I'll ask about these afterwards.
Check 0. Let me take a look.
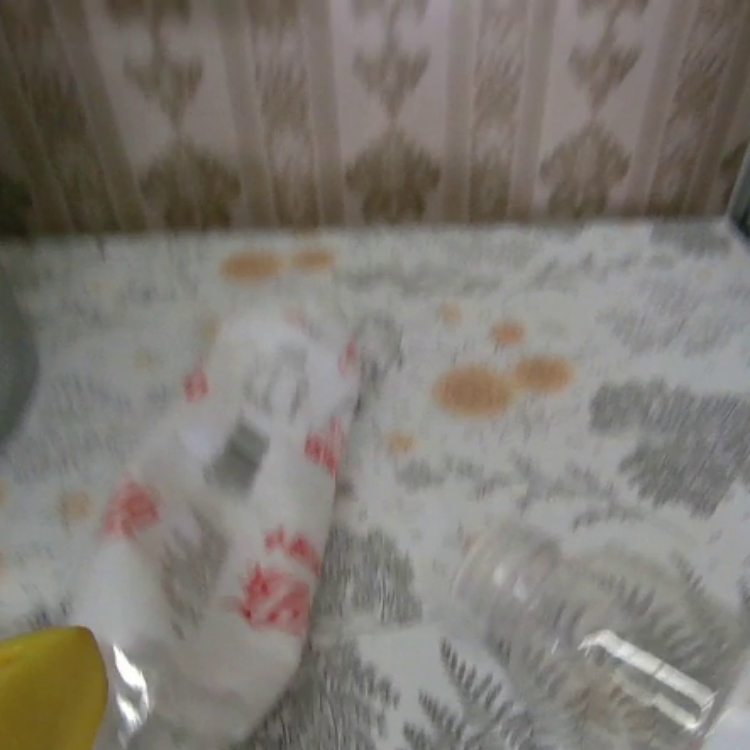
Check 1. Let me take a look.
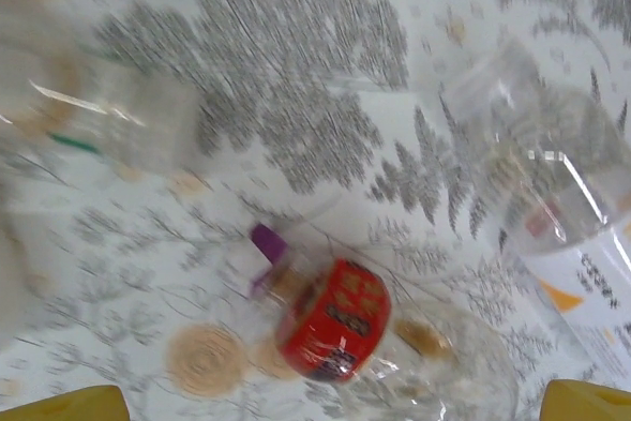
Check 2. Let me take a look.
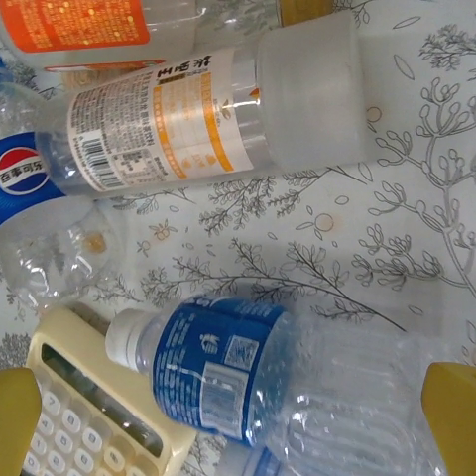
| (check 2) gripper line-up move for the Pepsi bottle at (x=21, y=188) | Left 10.7 cm; up 1.0 cm. |
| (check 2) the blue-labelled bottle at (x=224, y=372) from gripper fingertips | 6.3 cm. |
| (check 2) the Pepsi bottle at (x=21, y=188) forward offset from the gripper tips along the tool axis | 12.3 cm. |
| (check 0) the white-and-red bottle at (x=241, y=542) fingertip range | 15.7 cm. |
